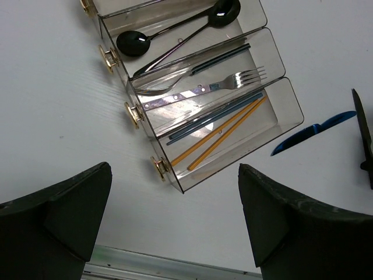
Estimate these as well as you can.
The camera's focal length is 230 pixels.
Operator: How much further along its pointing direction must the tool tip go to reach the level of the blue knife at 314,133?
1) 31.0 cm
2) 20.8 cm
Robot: 2) 20.8 cm
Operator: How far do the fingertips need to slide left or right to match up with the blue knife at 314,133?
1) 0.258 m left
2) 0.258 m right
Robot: 2) 0.258 m right
